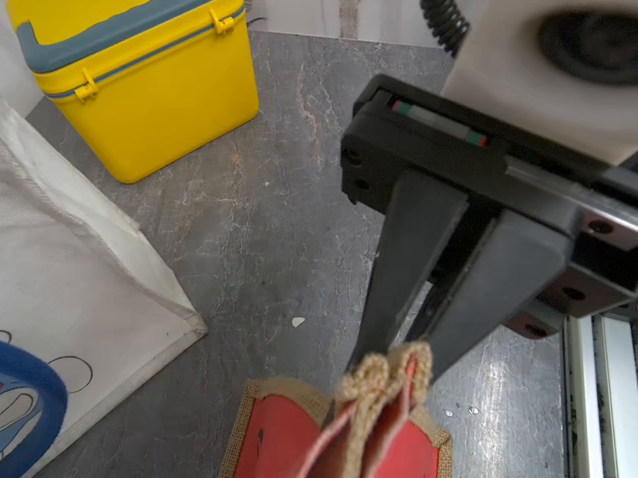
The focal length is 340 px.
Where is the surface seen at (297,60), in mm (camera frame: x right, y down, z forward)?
(-30, -216, 451)

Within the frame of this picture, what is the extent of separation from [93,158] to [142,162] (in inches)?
2.77

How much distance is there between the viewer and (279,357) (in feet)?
0.957

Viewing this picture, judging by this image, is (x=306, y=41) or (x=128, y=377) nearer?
(x=128, y=377)

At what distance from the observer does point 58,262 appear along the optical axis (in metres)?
0.177

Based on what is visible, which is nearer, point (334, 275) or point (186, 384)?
point (186, 384)

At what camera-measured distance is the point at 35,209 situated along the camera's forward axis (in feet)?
0.501

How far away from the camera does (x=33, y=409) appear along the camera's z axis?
202 mm

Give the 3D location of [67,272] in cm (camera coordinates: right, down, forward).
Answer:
(-14.7, 1.9, 18.4)

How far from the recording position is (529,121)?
97 mm

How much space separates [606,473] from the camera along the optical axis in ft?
0.869

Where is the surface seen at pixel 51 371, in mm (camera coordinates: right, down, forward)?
(-155, 72, 179)

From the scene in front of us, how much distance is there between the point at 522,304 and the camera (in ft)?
0.309

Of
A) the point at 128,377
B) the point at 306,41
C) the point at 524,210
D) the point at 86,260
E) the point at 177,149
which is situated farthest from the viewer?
the point at 306,41

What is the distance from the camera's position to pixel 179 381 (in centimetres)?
28.0

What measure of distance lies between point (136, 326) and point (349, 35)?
0.477 m

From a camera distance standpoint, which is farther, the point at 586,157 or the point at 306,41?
the point at 306,41

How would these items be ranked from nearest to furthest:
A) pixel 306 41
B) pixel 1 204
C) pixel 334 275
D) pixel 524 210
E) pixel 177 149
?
pixel 524 210
pixel 1 204
pixel 334 275
pixel 177 149
pixel 306 41

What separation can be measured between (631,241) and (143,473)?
0.323 m

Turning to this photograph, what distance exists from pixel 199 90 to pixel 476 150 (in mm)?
328

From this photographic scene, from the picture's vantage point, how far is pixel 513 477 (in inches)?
10.39

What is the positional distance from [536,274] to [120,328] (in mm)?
247

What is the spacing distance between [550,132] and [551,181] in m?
0.012
